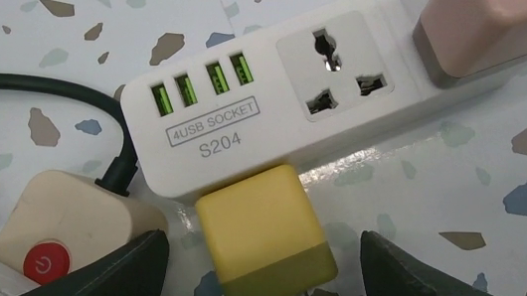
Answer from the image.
1. Suppose the robot spins its wrist half a turn around the camera's viewing axis. Would the yellow cube located at (x=271, y=254) then appear right or left of the white square socket block located at (x=66, y=222)?
A) left B) right
A
2. A robot computes the horizontal offset from the yellow cube located at (x=271, y=254) to the white square socket block located at (x=66, y=222) in image pixels, with x increasing rightward. Is that offset positive or negative?
A) negative B) positive
A
